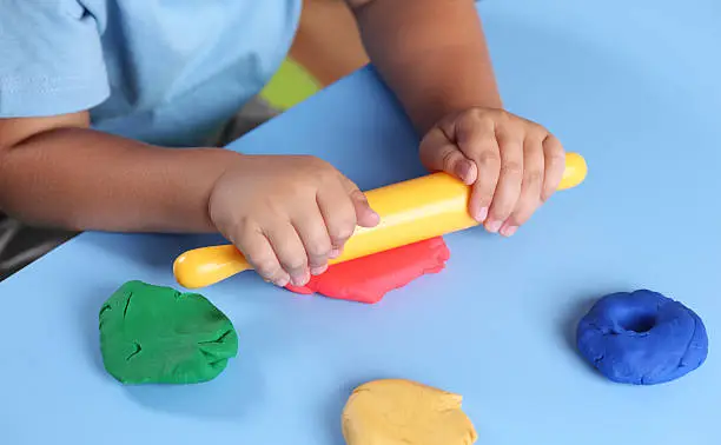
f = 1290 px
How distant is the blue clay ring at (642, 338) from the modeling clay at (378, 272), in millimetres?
~127 mm
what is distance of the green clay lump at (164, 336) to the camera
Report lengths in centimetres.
Close to 57.9 cm.
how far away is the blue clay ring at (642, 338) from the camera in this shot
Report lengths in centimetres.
It's 58.6 cm away.
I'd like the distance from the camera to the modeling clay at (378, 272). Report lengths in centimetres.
Looks like 61.8 cm.
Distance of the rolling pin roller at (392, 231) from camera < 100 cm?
Yes.
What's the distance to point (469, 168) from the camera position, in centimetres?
It's about 62.8 cm away.
